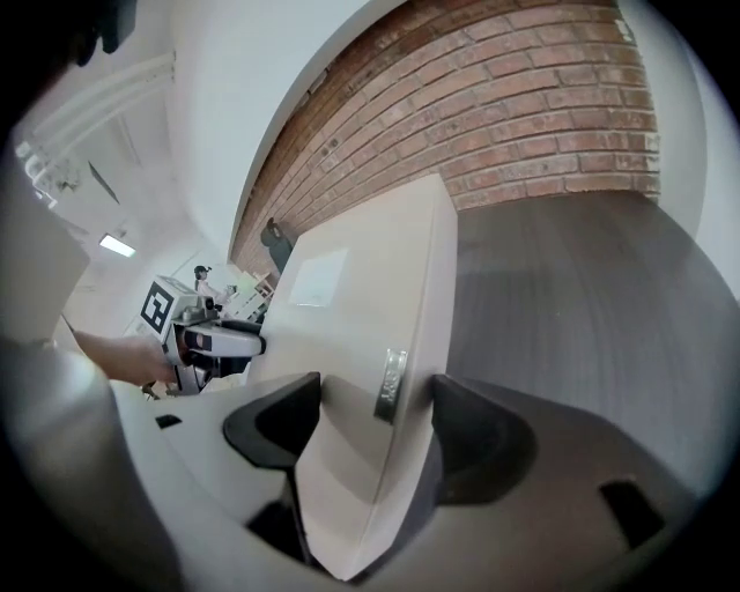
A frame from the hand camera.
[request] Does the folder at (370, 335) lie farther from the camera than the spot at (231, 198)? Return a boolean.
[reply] False
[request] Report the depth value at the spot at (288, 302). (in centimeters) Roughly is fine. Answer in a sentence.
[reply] The distance between the lens and the spot at (288, 302) is 16 cm.
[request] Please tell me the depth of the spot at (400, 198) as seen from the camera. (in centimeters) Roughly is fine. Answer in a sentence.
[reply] The spot at (400, 198) sits 12 cm from the camera.
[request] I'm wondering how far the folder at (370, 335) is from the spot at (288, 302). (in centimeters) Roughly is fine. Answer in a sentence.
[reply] The 3D distance between the spot at (288, 302) and the folder at (370, 335) comes to 10 cm.
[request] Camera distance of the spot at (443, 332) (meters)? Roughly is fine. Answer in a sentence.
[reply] Seen from the camera, the spot at (443, 332) lies at a depth of 0.10 m.
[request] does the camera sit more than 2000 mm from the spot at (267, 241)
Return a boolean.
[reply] False
